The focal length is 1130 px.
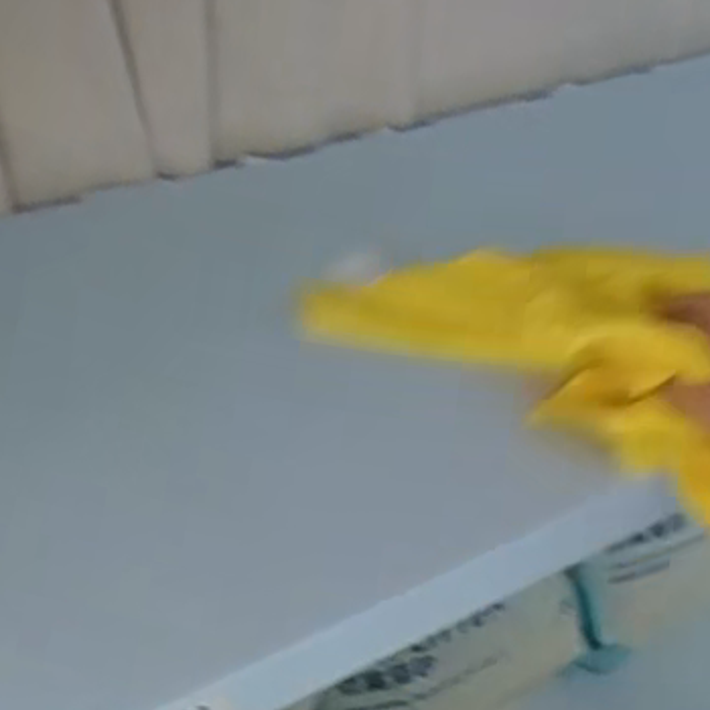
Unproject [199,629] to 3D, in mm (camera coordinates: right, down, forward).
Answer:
(-88, 156, 628)

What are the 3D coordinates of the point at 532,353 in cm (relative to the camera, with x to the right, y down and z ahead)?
(9.2, 0.1, 60.1)

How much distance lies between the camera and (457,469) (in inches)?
24.29

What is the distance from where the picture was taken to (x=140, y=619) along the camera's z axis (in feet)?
2.06

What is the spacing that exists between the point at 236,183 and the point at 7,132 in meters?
0.16

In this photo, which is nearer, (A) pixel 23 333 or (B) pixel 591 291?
(B) pixel 591 291

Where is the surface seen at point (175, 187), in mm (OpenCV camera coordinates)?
(-120, -108, 780)

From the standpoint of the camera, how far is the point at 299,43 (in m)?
1.10

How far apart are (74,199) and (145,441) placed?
0.17m

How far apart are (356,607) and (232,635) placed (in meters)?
0.07

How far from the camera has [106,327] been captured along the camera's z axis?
0.76m

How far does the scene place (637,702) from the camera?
1005 mm

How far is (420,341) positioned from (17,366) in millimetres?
267

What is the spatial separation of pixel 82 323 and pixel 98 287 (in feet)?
0.09

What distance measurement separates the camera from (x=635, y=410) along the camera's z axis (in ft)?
1.76

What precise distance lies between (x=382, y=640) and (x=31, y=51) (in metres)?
0.42

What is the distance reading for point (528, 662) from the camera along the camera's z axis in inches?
37.98

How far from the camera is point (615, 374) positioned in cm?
55.6

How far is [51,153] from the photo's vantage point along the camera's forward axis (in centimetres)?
72.6
